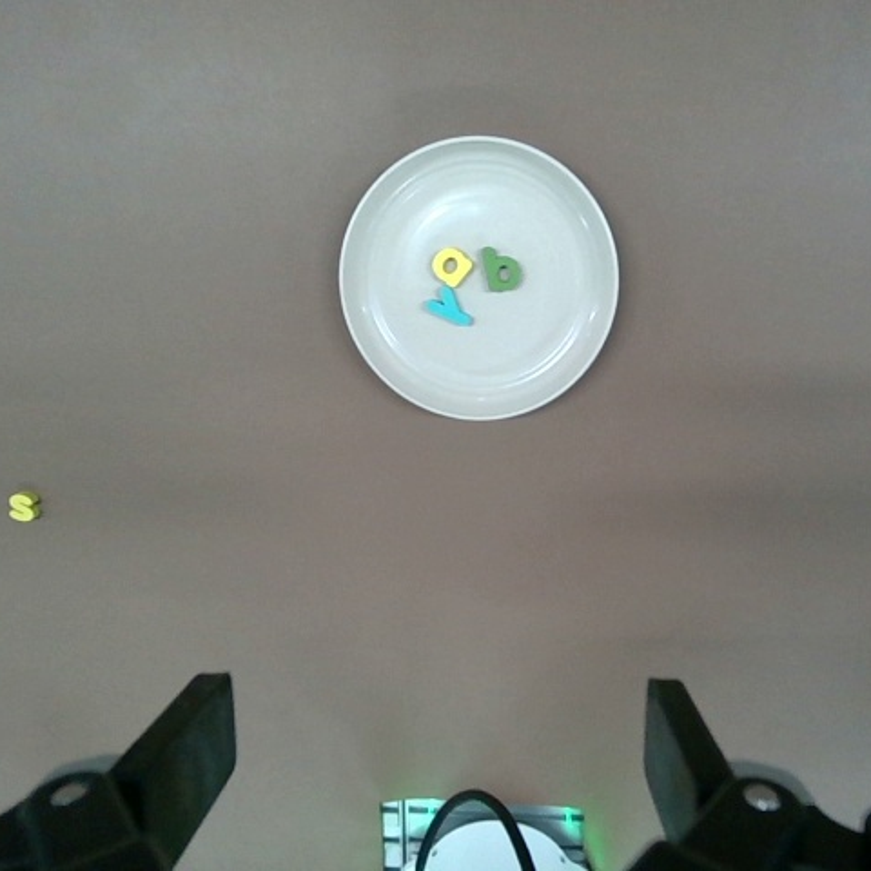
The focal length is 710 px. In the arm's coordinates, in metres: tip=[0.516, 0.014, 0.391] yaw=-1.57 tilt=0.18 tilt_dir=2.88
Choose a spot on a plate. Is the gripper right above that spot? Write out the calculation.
Plate: pixel (485, 345)
Spot straight below the gripper: (496, 370)
Error right in the picture ≈ -0.009 m
Error up in the picture ≈ 0.019 m
Picture right, in the arm's axes = (cos(yaw), sin(yaw)) = (cos(-1.57), sin(-1.57)) = (0.001, -1.000)
Picture up, in the arm's axes = (-sin(yaw), cos(yaw)) = (1.000, 0.001)
Move = error right * picture right + error up * picture up = -0.009 * (0.001, -1.000) + 0.019 * (1.000, 0.001) = (0.019, 0.009) m
New position = tip + move = (0.516, 0.014) + (0.019, 0.009) = (0.535, 0.023) m
Distance to move = sqrt(0.019^2 + 0.009^2) = 0.021 m
Lined up (within 0.02 m)? 0.021 >= 0.02, so no
